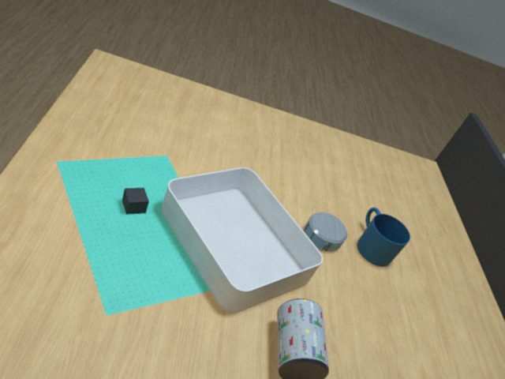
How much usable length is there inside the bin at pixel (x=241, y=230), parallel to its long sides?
Approximately 0.258 m.
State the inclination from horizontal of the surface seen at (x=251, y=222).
Approximately 0 degrees.
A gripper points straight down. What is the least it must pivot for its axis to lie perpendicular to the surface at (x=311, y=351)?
Approximately 5 degrees.
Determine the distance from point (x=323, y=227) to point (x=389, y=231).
Approximately 0.164 m.
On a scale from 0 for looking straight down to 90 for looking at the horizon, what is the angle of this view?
Approximately 52 degrees.
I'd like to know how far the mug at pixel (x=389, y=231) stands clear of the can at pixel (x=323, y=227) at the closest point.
Approximately 0.037 m.
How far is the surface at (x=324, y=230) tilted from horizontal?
Approximately 0 degrees.
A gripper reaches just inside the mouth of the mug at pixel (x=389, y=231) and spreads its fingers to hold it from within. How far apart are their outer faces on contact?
Approximately 0.081 m.
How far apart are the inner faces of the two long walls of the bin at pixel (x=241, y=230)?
Approximately 0.197 m.
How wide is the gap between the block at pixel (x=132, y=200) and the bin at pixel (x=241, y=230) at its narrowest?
Approximately 0.030 m.
